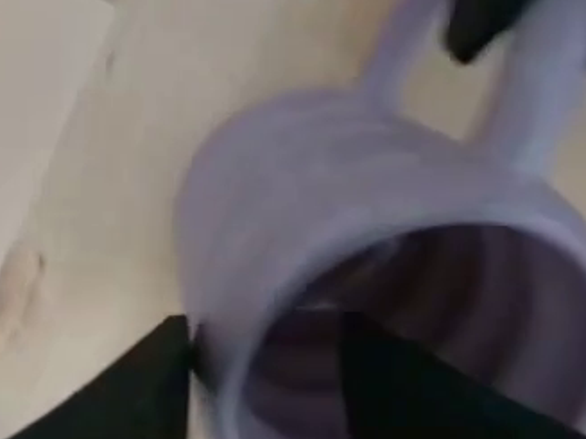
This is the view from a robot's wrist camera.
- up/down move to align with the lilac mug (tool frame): Up: 1.2 in.
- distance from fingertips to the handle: 2.5 in.
